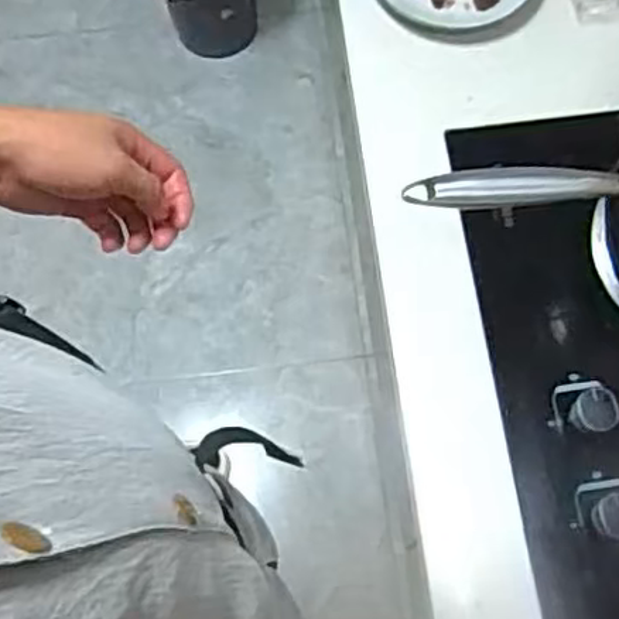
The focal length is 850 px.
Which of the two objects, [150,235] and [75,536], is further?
[150,235]

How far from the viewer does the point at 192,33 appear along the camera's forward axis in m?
2.069

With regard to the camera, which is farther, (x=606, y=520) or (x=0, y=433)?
(x=606, y=520)

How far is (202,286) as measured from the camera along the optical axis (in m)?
1.893

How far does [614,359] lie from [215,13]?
142.1 centimetres

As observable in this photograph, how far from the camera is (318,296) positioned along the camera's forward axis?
1.864m

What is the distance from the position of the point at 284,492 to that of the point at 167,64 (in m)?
1.077

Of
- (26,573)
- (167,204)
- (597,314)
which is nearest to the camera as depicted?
(26,573)

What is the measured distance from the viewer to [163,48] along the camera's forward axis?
6.932 ft

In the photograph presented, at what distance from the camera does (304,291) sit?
6.131 ft

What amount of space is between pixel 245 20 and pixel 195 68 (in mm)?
196

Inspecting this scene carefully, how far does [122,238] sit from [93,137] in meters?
0.087

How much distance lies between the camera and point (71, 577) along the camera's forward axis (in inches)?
11.47

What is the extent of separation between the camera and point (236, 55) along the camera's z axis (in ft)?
7.049

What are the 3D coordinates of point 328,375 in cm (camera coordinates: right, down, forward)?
(4.1, 13.9, 178.1)

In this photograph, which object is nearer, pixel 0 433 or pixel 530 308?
pixel 0 433

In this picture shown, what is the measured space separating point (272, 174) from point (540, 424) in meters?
1.280

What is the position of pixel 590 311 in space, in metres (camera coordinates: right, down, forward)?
(0.291, 0.002, 0.865)

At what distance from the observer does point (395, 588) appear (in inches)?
62.61

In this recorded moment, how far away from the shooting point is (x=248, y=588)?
416 mm

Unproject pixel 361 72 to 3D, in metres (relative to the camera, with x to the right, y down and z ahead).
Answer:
(0.061, -0.274, 0.995)

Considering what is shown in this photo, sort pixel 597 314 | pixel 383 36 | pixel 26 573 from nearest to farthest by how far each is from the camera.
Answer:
pixel 26 573, pixel 597 314, pixel 383 36

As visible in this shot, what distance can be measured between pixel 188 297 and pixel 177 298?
2.5 cm
